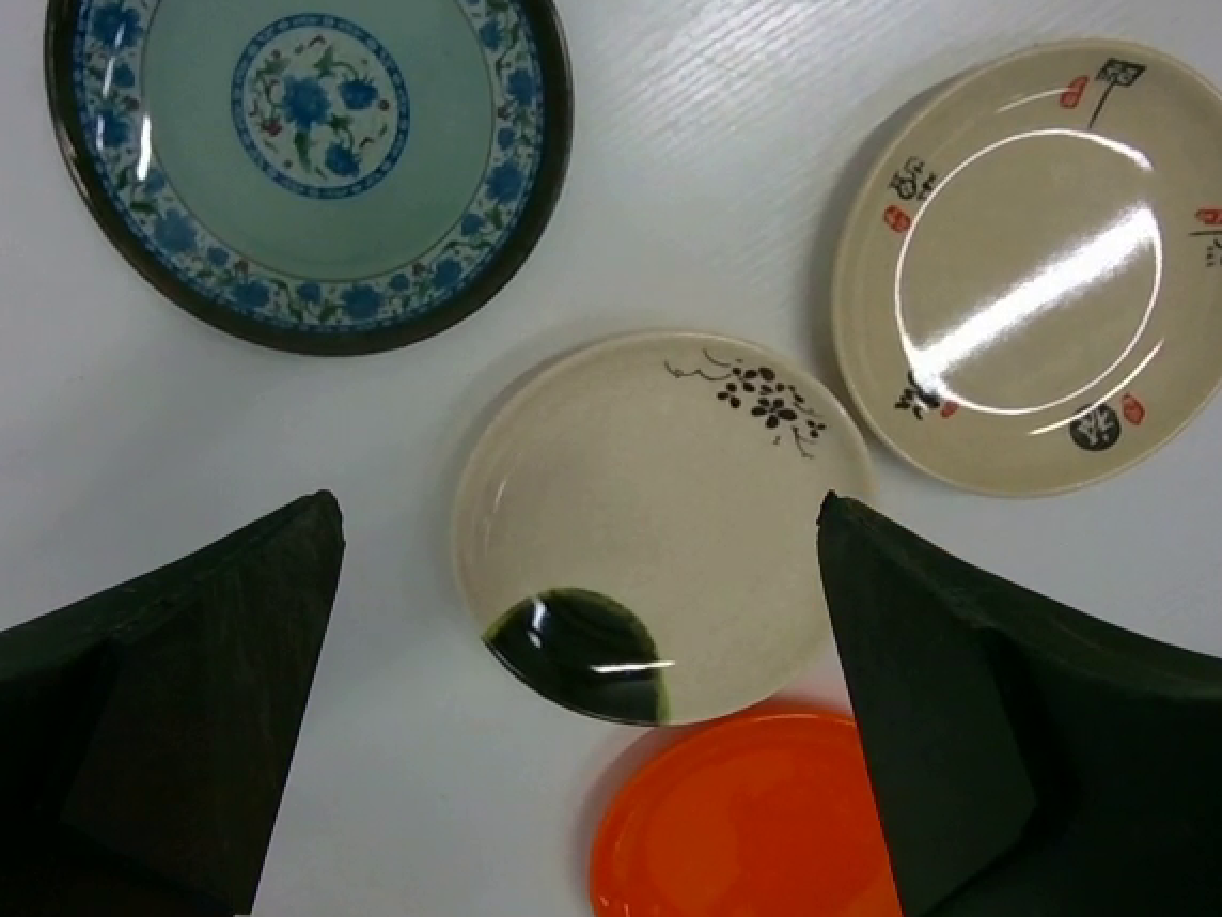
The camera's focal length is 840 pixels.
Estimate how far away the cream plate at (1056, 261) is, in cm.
26.6
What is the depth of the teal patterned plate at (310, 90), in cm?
24.7
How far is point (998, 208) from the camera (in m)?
0.283
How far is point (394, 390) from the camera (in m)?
0.288
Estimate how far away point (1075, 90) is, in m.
0.270
